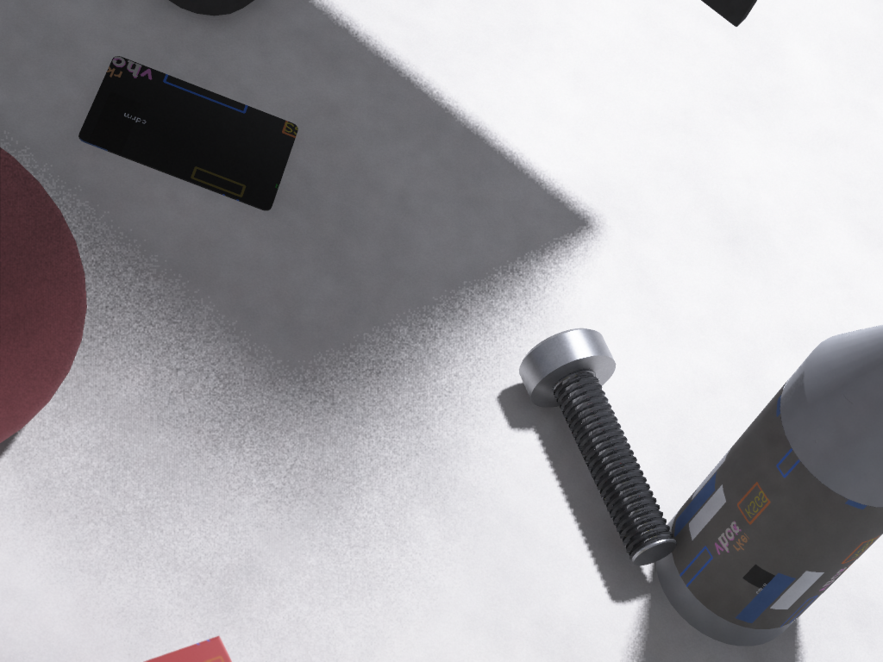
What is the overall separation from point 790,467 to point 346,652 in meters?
0.175

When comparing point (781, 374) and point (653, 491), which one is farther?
point (781, 374)

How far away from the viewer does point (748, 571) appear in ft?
2.422

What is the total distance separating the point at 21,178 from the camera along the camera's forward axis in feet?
2.509

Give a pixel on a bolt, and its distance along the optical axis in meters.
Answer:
(598, 434), 0.781 meters

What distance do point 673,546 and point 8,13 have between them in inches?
14.35

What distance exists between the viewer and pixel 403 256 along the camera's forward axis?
83.7 centimetres

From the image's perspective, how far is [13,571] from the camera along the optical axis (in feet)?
2.265

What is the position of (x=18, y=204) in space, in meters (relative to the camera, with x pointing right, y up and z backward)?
(-0.165, 0.049, -0.762)

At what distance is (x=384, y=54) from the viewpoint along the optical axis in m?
0.906

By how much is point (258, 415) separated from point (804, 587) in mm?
221

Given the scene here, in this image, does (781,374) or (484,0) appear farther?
(484,0)

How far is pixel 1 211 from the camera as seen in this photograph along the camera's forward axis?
76.1cm

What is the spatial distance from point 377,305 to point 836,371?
214mm

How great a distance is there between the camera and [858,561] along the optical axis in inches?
32.40

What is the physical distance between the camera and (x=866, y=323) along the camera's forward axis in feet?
2.981

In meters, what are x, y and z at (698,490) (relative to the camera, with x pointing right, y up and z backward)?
(0.101, -0.063, -0.768)

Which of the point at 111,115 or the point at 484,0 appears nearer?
the point at 111,115
